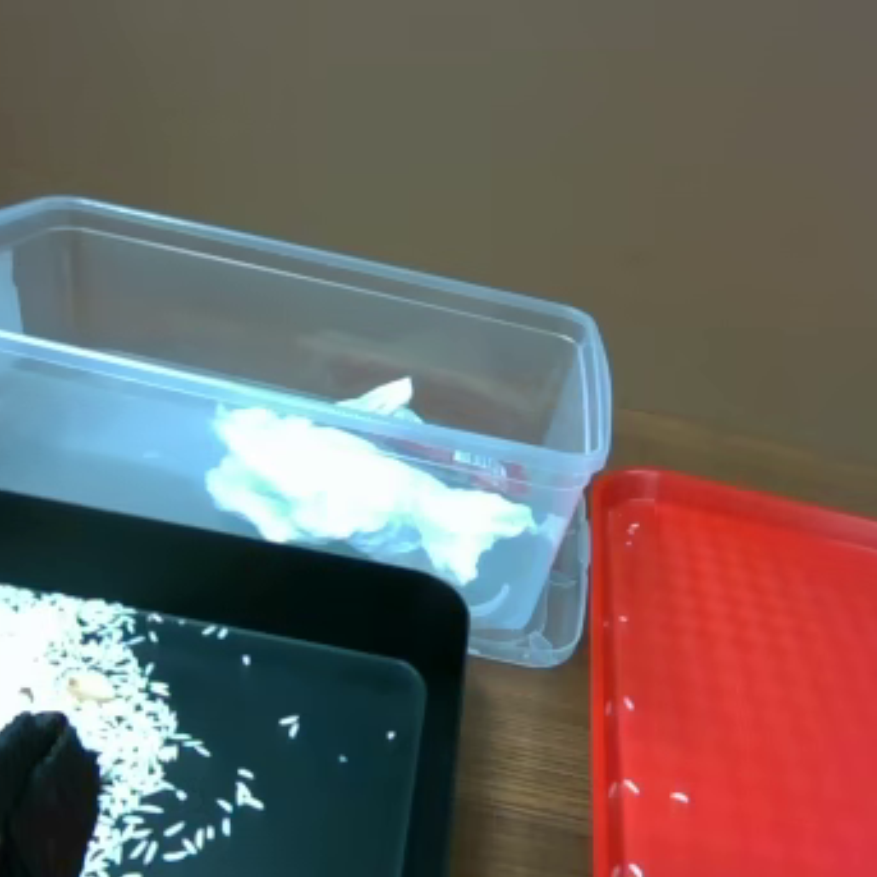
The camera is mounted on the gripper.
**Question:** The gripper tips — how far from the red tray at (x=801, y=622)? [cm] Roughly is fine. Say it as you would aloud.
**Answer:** thirty-seven centimetres

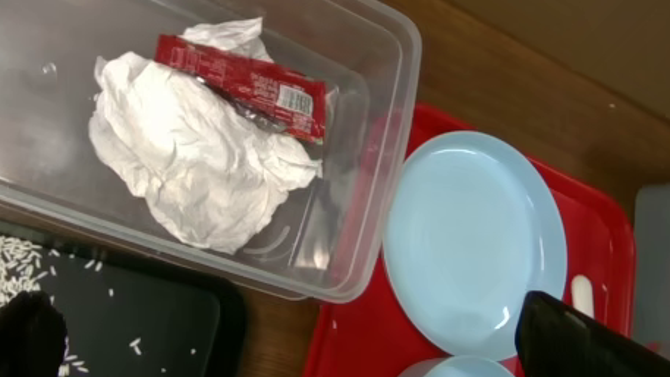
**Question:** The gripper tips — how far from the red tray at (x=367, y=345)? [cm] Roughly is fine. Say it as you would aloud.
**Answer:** twenty-nine centimetres

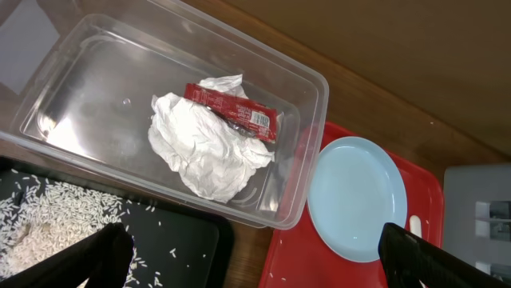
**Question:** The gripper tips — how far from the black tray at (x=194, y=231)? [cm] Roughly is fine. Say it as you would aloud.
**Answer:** twenty-four centimetres

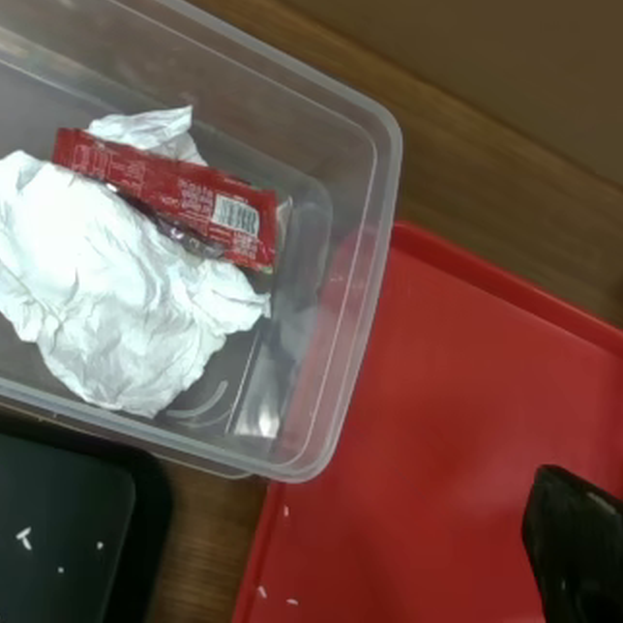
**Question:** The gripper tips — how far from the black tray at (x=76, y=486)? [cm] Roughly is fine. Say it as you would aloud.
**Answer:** twenty-four centimetres

